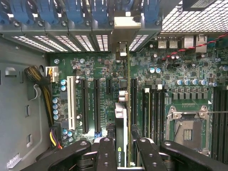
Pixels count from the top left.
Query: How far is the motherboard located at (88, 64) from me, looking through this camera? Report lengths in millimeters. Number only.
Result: 231
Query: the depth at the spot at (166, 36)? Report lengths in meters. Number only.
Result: 0.21
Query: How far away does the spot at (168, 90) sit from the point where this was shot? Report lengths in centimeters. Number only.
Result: 24
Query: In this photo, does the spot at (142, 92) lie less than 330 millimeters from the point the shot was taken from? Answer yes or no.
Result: Yes.
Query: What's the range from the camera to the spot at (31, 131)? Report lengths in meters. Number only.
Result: 0.18
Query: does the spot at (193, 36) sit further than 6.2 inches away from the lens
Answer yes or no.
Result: Yes.
